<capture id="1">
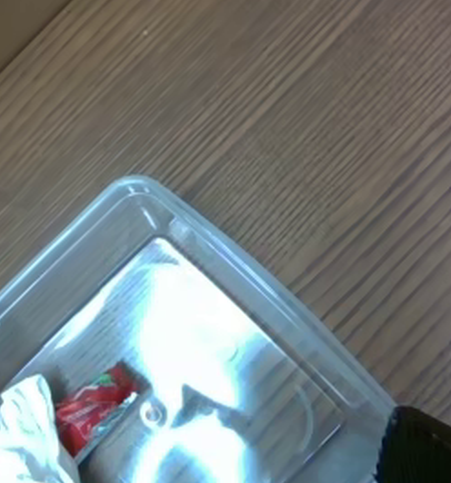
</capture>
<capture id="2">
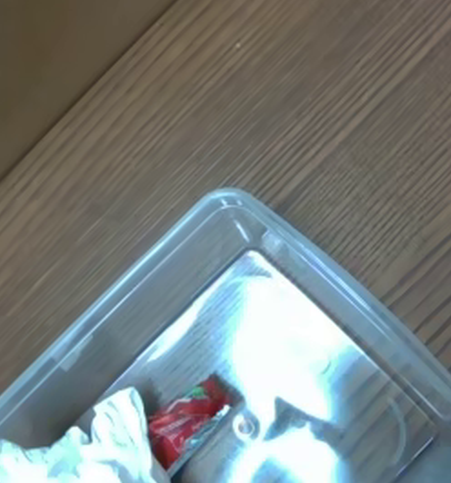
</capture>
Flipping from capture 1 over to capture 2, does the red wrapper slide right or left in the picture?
right
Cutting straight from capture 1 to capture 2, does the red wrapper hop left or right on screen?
right
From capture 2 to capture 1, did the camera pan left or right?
right
